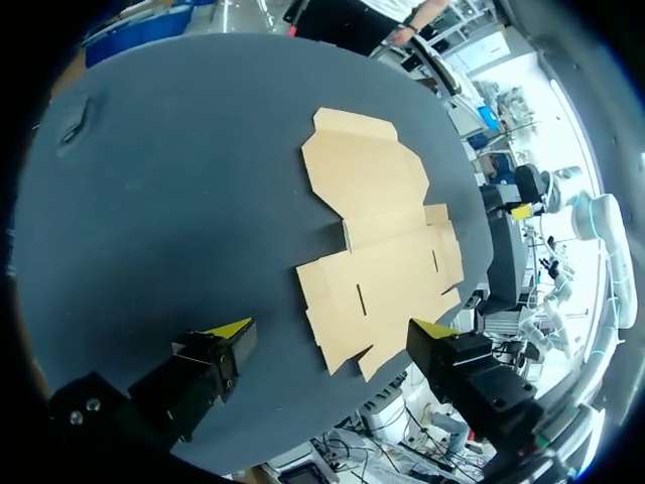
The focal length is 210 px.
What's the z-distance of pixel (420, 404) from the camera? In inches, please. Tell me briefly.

The distance between the lens and pixel (420, 404) is 55.4 in.

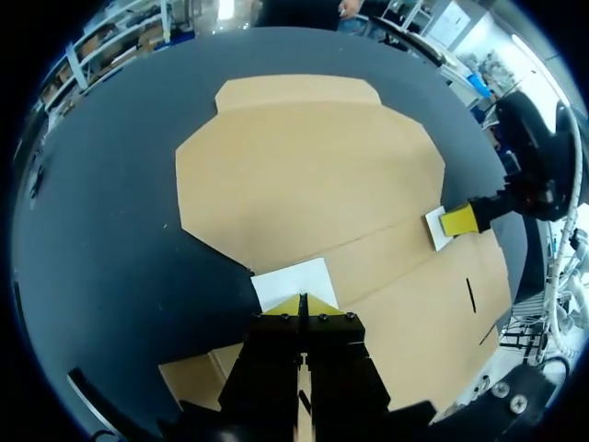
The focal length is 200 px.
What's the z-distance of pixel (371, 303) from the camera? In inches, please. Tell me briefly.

The distance between the lens and pixel (371, 303) is 4.9 in.

